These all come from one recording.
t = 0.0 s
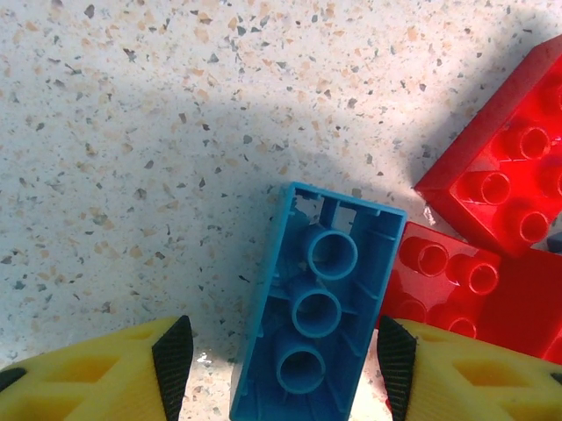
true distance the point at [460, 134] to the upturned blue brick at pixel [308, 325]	8 centimeters
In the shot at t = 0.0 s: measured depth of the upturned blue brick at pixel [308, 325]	9 centimeters
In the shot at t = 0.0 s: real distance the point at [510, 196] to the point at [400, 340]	5 centimeters
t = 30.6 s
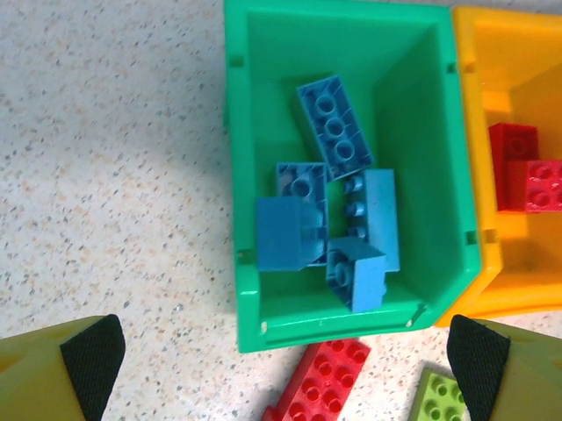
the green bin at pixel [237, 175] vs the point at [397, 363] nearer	the green bin at pixel [237, 175]
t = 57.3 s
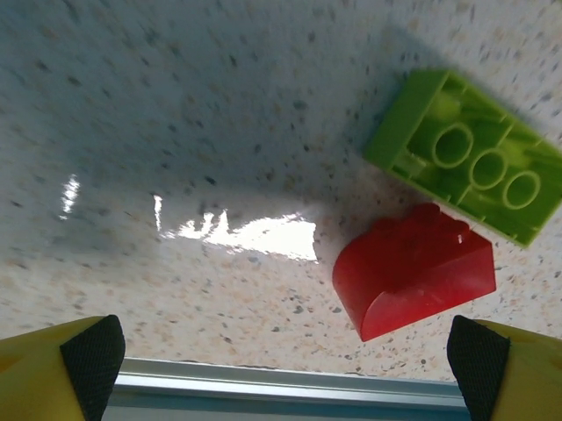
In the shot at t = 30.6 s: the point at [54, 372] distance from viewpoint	7 centimeters
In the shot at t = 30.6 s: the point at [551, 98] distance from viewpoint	24 centimeters
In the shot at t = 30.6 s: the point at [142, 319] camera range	21 centimeters
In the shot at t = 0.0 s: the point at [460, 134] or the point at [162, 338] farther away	the point at [460, 134]
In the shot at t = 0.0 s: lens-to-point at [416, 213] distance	11 centimeters
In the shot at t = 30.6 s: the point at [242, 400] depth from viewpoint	22 centimeters
